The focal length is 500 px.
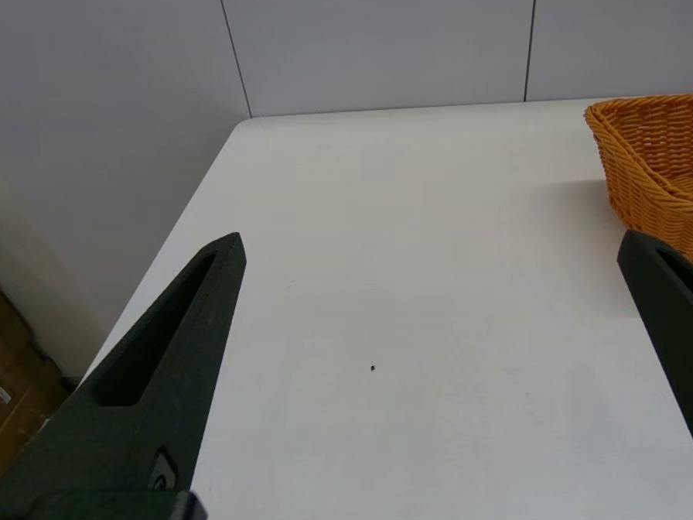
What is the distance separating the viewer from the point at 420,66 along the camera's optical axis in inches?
25.99

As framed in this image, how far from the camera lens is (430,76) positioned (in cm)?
66.9

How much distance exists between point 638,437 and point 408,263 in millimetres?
227

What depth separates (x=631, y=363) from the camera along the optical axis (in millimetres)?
337

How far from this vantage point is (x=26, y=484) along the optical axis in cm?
6.5

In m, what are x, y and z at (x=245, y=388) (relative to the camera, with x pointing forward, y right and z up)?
(0.363, -0.070, -0.091)

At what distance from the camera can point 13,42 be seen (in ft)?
2.168

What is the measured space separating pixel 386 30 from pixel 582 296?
1.401ft

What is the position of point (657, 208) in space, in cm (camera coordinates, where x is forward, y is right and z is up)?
(35.9, 24.0, 4.0)

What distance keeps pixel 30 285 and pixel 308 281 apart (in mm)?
734

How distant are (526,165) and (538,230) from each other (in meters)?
0.124

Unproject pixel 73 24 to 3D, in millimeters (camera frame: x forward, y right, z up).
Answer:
(643, -326, 284)

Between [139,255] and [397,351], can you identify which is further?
[139,255]

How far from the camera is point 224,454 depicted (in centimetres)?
32.5

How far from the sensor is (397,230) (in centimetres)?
48.4

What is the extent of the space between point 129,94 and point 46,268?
0.397m

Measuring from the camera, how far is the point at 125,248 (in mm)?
872

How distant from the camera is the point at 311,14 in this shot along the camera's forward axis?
628mm

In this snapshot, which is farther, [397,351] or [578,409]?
[397,351]

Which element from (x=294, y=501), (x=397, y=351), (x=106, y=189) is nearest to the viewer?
(x=294, y=501)

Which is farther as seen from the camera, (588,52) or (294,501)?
(588,52)

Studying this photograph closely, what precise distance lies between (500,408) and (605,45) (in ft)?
1.781

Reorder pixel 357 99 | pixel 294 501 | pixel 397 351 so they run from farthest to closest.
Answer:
pixel 357 99, pixel 397 351, pixel 294 501
